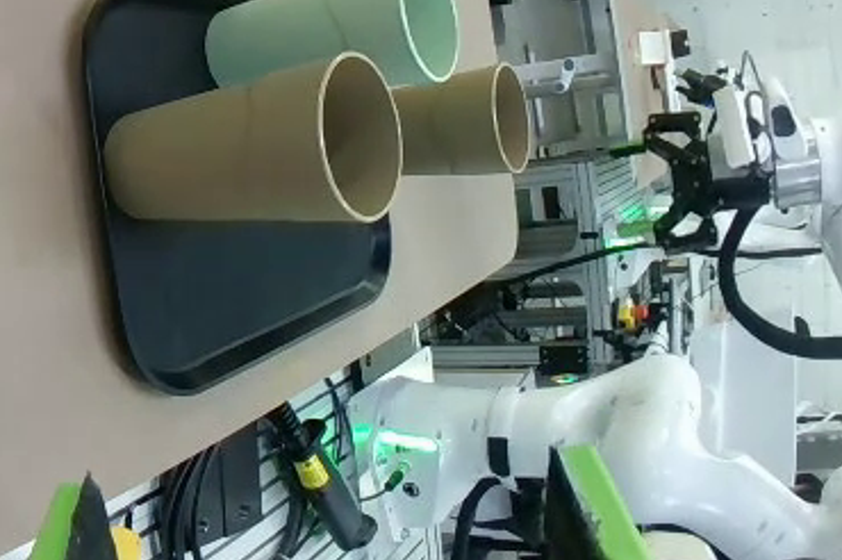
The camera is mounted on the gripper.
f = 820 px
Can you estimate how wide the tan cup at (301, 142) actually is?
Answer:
~7.0 cm
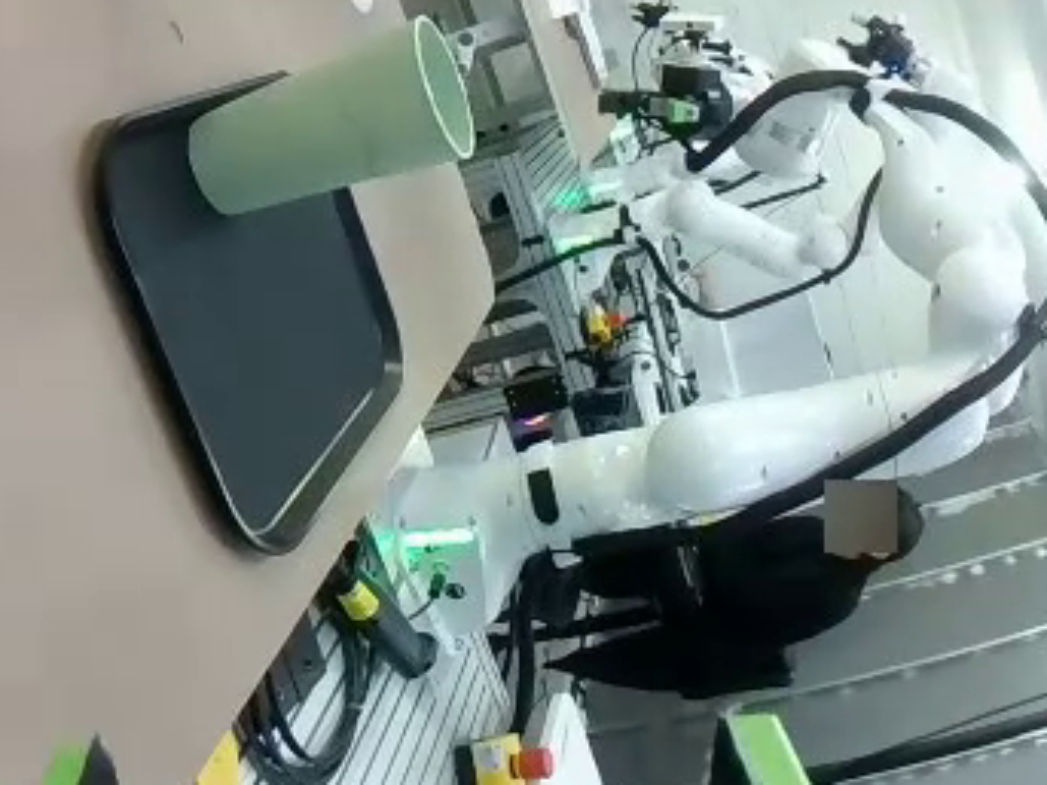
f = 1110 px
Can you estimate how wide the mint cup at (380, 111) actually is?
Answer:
~7.1 cm
